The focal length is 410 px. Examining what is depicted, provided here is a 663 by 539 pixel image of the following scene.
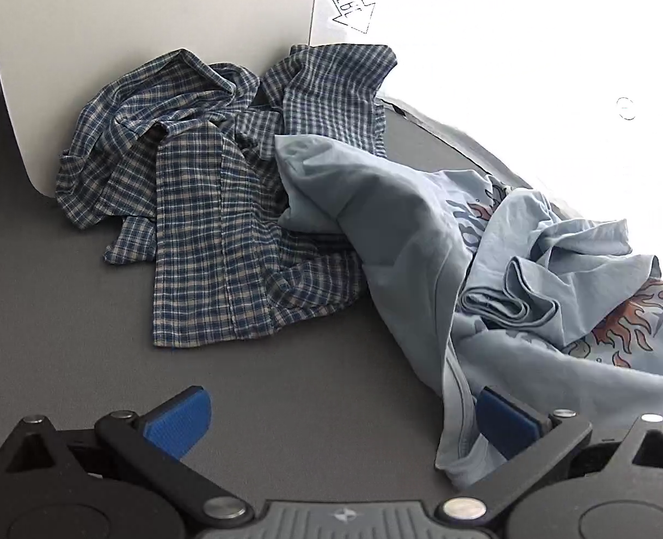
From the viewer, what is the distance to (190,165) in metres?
0.328

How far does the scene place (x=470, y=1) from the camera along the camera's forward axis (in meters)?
0.413

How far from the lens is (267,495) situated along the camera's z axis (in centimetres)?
23.2

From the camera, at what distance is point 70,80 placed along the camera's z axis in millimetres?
269

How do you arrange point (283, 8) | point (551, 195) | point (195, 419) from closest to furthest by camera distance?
point (195, 419), point (283, 8), point (551, 195)

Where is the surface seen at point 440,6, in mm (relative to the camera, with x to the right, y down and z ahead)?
(139, -347, 438)

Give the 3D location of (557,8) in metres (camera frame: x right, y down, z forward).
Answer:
(0.260, -0.313, 0.351)

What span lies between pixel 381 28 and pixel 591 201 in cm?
37.2

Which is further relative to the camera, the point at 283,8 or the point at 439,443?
the point at 283,8

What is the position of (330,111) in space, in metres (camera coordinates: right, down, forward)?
(-0.002, -0.184, 0.450)

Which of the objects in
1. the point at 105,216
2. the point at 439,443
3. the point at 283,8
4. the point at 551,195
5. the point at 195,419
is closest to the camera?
the point at 195,419

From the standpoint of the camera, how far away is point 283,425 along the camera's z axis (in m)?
0.264

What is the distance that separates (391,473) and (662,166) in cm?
45.7

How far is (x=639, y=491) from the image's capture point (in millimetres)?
50

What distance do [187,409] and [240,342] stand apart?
0.595ft

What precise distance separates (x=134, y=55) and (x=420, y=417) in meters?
0.400

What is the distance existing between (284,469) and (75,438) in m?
0.190

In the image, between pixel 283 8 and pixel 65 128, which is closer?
pixel 65 128

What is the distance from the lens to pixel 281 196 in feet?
1.152

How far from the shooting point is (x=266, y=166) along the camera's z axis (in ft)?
1.226

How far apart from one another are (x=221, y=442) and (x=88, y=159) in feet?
0.825

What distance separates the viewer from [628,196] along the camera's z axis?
1.358 feet

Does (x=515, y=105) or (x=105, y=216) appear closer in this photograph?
(x=105, y=216)
